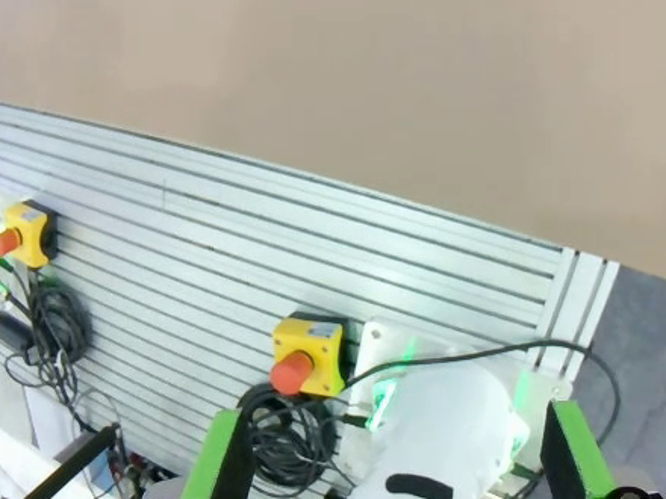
camera-to-point (x=306, y=409) distance:
68.6 centimeters
point (x=309, y=307) range from camera:
65.2 centimeters
depth reading for point (x=536, y=44):
34.3 centimeters
depth reading for point (x=418, y=288):
58.8 centimeters
3D dist point (x=418, y=288) to point (x=44, y=406):
86.6 centimeters
